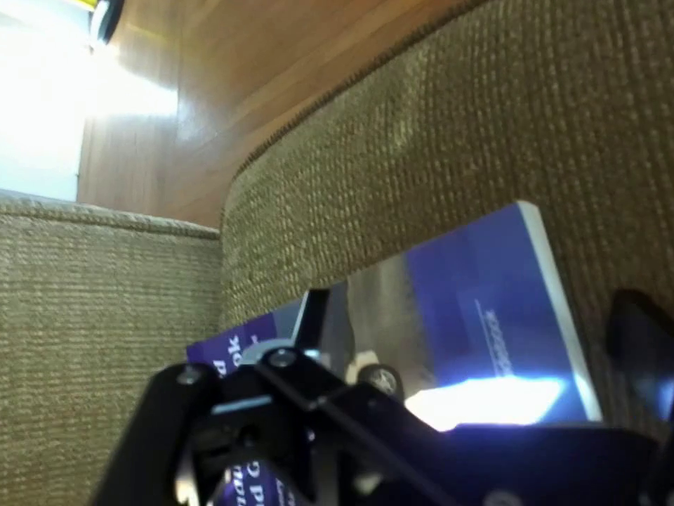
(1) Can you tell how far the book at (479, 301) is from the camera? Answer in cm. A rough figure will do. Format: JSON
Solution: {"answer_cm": 18}
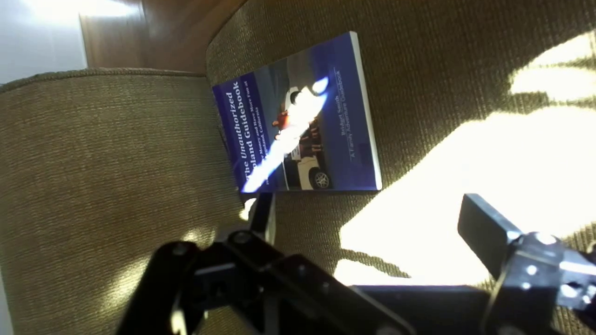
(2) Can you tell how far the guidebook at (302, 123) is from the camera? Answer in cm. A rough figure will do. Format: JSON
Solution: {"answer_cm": 39}
